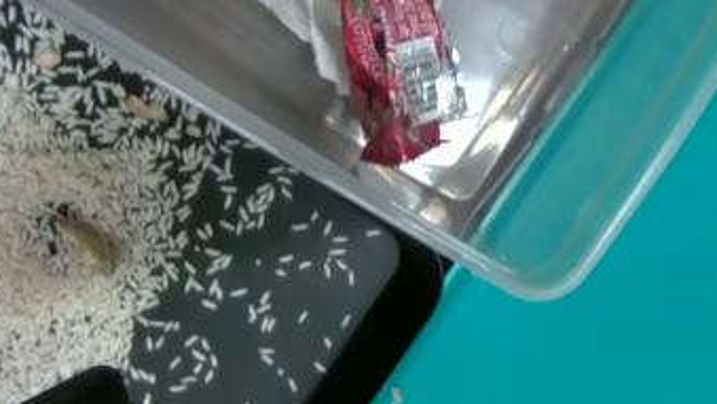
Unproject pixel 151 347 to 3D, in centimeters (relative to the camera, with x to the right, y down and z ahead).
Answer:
(-8.5, 6.1, 30.9)

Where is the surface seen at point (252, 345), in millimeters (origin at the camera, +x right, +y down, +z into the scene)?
(-45, 62, 315)

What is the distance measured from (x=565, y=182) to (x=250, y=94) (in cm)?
13.8

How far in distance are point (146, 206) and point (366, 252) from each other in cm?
9.4

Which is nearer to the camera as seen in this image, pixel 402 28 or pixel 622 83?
pixel 402 28

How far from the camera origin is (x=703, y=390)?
0.353 meters

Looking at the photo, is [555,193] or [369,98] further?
[555,193]

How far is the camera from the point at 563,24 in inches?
11.92

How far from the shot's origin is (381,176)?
0.991 feet

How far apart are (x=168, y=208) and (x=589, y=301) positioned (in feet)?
0.660

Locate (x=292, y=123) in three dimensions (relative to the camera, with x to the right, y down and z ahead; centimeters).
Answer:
(-2.6, -3.2, 28.8)

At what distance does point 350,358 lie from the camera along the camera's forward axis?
1.059 ft

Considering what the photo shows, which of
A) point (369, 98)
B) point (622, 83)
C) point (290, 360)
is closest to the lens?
point (369, 98)

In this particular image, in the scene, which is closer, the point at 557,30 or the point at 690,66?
the point at 690,66

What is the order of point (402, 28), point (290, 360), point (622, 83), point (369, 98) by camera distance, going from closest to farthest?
point (369, 98) < point (402, 28) < point (622, 83) < point (290, 360)

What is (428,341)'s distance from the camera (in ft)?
1.071

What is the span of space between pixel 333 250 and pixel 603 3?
0.550 feet

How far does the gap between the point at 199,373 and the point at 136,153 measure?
9.8 cm

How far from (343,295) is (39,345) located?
12.3 centimetres

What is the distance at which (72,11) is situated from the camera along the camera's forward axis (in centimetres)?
20.8

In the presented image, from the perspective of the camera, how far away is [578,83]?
30.0cm

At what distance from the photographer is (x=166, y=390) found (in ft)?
1.030

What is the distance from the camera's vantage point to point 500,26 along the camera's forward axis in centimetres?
30.1
